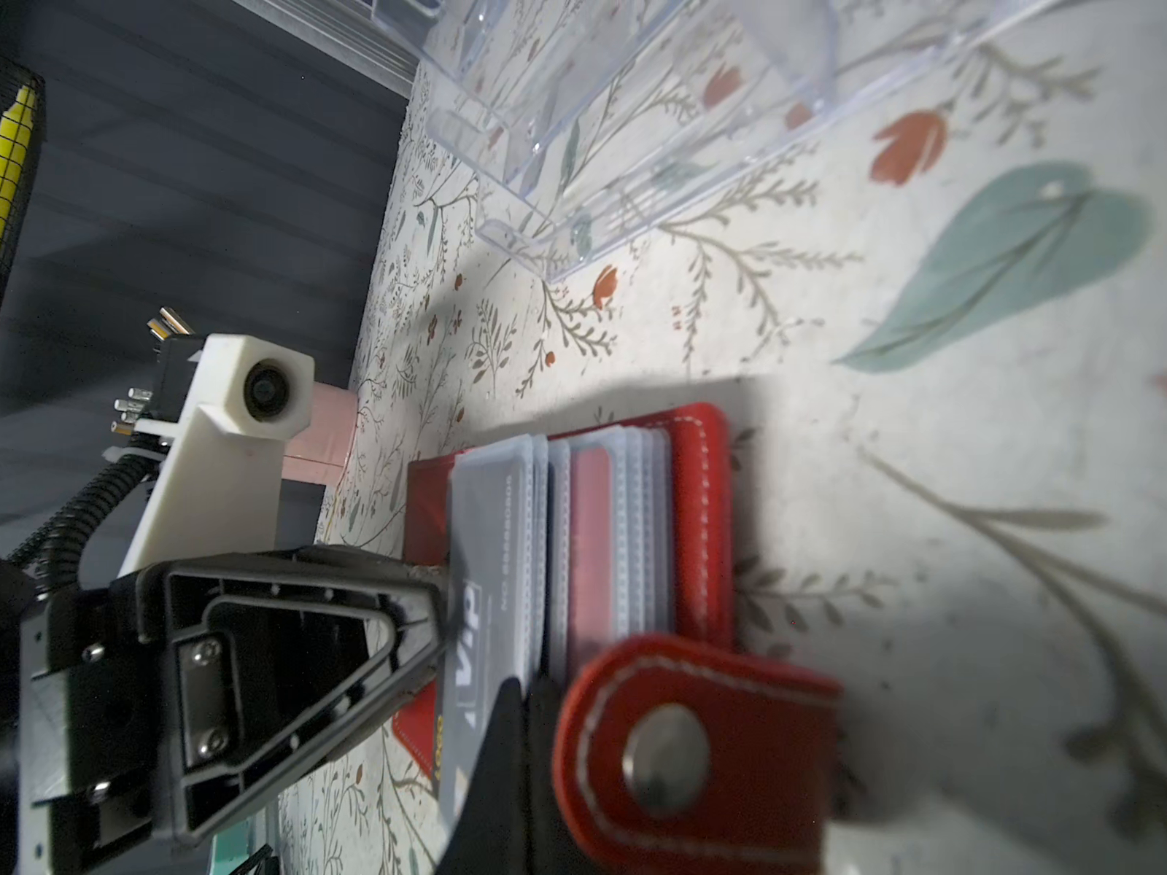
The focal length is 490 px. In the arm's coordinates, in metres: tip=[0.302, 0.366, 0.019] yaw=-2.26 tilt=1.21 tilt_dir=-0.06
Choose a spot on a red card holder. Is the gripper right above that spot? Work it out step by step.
Red card holder: pixel (695, 424)
Going straight down, the gripper lands at: (610, 706)
Error right in the picture ≈ 0.040 m
Error up in the picture ≈ 0.043 m
Picture right, in the arm's axes = (cos(yaw), sin(yaw)) = (cos(-2.26), sin(-2.26)) = (-0.636, -0.772)
Picture up, in the arm's axes = (-sin(yaw), cos(yaw)) = (0.772, -0.636)
Move = error right × picture right + error up × picture up = 0.040 × (-0.636, -0.772) + 0.043 × (0.772, -0.636) = (0.008, -0.058) m
Target = tip + move = (0.302, 0.366) + (0.008, -0.058) = (0.310, 0.308) m
Distance to move = √(0.008² + (-0.058)²) = 0.059 m
Lined up (within 0.02 m)? 0.059 ≥ 0.02, so no
